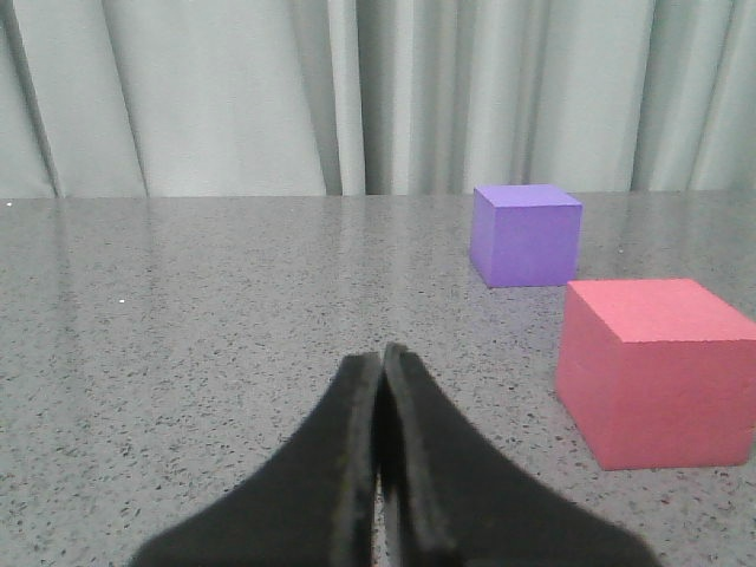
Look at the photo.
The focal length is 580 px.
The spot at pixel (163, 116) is 8.6 cm above the table.
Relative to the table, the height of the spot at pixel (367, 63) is 13.9 cm.
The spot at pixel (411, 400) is 10.9 cm above the table.
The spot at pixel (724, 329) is 5.9 cm above the table.
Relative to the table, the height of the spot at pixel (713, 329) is 5.9 cm.
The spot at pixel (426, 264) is 0.0 cm above the table.
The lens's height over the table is 16.5 cm.
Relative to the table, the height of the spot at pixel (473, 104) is 9.6 cm.
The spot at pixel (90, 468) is 0.0 cm above the table.
